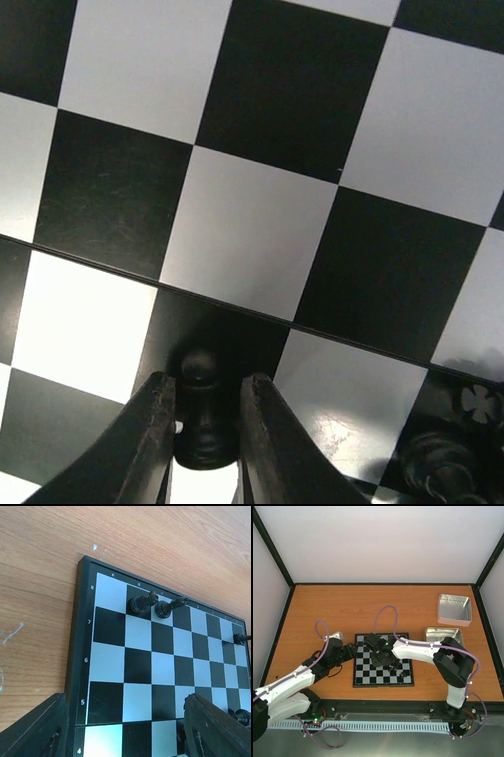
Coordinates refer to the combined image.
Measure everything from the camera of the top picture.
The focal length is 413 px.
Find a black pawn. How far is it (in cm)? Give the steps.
Pixel: (205, 420)
Endpoints: (205, 469), (211, 352)
Size in the image = √((211 − 205)² + (469 − 352)²) = 117 px
Physical size ≈ 2.4 cm
Distance from the camera = focal length × physical size ÷ size in the image = 413 × 2.4 ÷ 117 = 8.5 cm
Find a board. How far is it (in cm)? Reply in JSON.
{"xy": [249, 247], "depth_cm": 9.0}
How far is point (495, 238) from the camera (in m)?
0.08
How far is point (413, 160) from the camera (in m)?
0.08
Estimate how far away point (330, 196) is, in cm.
8.6
